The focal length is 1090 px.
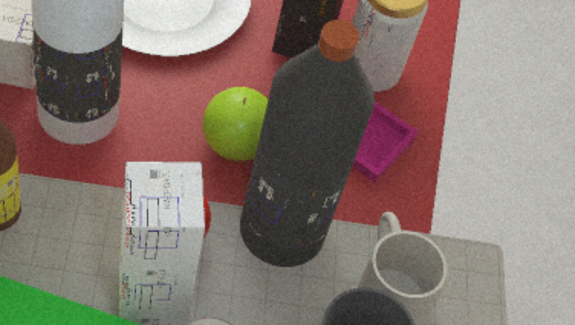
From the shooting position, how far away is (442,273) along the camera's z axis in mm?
1039

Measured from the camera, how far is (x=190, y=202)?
35.23 inches

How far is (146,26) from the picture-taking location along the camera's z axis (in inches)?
48.71

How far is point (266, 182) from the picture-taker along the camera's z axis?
99.7cm

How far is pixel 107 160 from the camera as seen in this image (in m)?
1.14

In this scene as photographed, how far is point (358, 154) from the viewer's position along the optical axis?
1.19m

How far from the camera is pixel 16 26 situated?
1.12 m

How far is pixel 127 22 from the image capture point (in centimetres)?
123.3

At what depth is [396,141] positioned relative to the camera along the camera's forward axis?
1.20m
